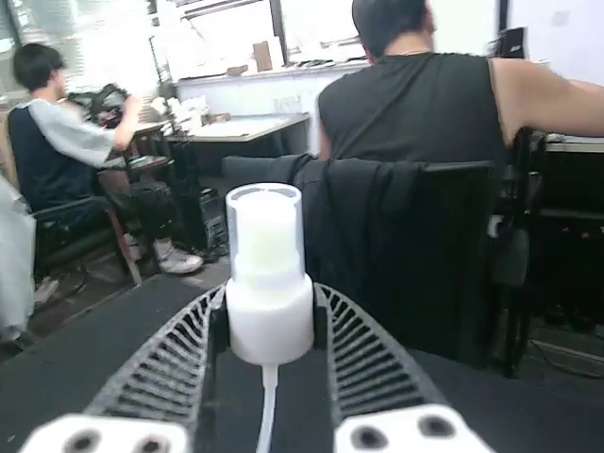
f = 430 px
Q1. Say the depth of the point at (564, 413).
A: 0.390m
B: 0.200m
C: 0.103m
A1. A

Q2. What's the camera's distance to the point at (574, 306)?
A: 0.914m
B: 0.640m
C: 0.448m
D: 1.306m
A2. D

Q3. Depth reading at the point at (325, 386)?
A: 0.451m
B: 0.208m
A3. A

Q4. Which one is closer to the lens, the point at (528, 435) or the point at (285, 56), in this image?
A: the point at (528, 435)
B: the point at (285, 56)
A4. A

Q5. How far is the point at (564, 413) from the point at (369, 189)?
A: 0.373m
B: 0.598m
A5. A

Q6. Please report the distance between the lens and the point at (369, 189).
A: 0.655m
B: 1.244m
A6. A

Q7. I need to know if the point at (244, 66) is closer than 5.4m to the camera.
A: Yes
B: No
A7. A

